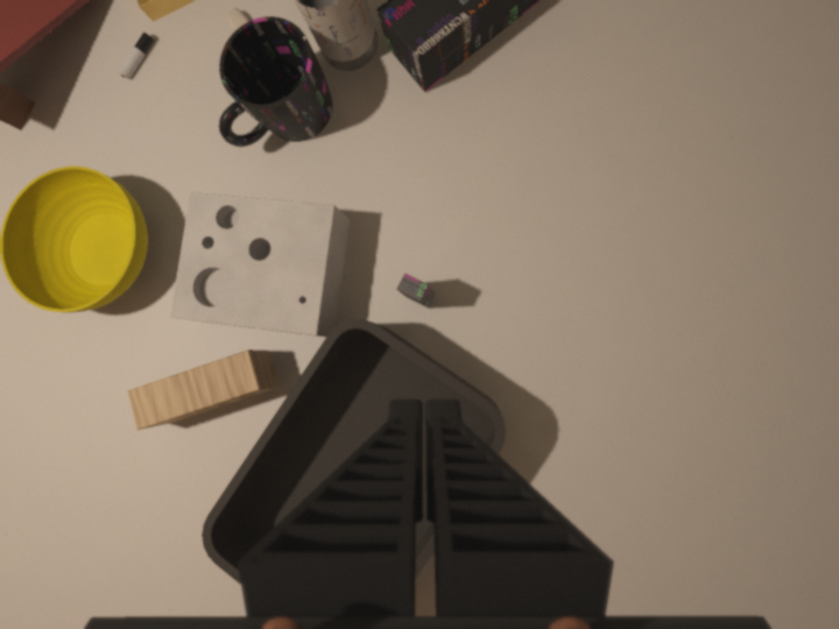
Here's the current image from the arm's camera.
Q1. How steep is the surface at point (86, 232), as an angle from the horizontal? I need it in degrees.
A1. 0

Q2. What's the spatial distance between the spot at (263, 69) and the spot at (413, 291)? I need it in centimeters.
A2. 23.9

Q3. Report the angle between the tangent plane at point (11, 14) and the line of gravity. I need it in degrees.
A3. 68

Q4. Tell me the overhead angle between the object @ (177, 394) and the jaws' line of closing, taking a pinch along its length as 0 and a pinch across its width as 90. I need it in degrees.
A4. 18

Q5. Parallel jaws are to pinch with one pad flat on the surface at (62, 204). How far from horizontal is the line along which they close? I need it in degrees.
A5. 40

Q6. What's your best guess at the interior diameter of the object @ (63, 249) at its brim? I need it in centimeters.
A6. 11.8

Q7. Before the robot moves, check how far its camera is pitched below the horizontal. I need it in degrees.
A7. 81

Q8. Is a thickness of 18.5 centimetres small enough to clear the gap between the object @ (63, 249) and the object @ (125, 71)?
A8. no

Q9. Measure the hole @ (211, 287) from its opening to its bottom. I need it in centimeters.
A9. 1.0

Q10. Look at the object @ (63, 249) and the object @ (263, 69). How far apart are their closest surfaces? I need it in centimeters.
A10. 9.3

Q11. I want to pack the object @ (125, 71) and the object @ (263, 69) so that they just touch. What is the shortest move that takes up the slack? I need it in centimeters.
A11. 12.4

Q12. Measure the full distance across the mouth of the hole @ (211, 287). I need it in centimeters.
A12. 3.2

